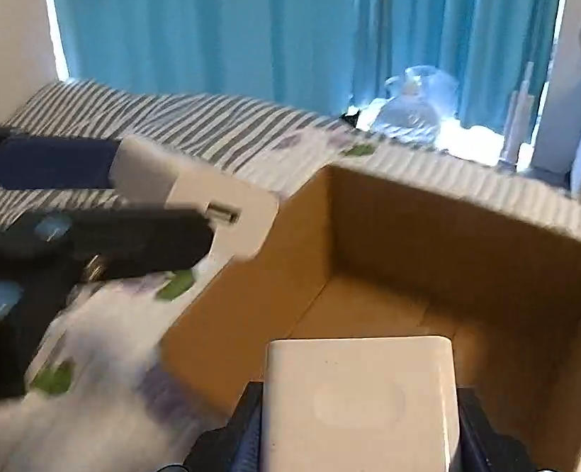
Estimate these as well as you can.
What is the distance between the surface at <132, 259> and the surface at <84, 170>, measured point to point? My estimate is 0.068 metres.
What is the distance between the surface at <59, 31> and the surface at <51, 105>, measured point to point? My estimate is 0.243 metres.
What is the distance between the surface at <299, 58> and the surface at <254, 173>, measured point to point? My estimate is 1.332 metres.
